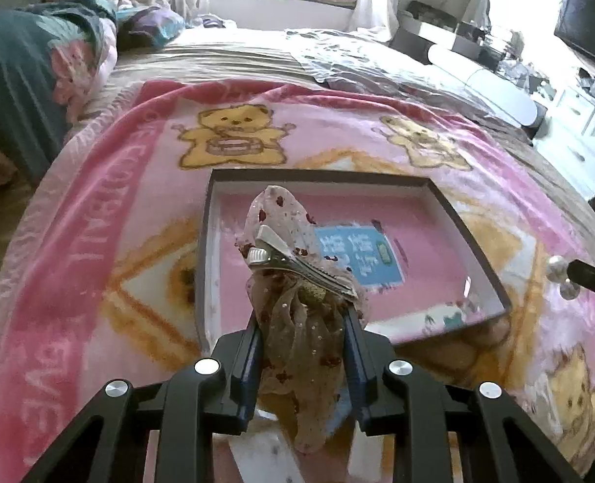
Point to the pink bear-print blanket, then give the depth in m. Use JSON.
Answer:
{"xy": [115, 240], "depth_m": 0.294}

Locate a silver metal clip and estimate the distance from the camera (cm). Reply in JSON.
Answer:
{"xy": [297, 265], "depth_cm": 11.1}

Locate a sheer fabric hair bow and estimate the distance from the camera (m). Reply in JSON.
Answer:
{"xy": [297, 347], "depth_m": 0.098}

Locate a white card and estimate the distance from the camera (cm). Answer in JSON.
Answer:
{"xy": [273, 470], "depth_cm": 16.1}

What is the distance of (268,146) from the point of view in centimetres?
45.5

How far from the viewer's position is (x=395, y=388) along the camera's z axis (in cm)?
6.8

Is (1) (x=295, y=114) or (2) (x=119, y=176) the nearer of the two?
(2) (x=119, y=176)

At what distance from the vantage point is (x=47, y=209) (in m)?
0.288

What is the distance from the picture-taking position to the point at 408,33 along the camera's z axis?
2079mm

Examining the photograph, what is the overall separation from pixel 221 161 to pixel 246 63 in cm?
57.8

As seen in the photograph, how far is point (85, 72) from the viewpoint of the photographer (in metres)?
0.335

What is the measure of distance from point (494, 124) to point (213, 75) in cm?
90.0

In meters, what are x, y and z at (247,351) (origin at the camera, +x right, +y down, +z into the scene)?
(-0.015, 0.032, 0.084)

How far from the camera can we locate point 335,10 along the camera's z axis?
214.0 centimetres

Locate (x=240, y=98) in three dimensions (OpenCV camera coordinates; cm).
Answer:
(-11.6, -29.3, 56.2)

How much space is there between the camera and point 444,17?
6.636ft

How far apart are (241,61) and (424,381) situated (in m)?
0.976

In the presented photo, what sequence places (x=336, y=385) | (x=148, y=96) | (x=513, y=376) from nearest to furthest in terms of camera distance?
(x=336, y=385)
(x=513, y=376)
(x=148, y=96)

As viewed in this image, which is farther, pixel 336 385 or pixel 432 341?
pixel 432 341

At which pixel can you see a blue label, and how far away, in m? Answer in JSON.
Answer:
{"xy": [359, 254], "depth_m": 0.322}

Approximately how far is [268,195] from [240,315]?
158 millimetres

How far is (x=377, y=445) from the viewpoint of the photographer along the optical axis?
171mm

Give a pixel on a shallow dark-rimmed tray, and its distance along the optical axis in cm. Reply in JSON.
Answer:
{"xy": [203, 259], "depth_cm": 25.9}
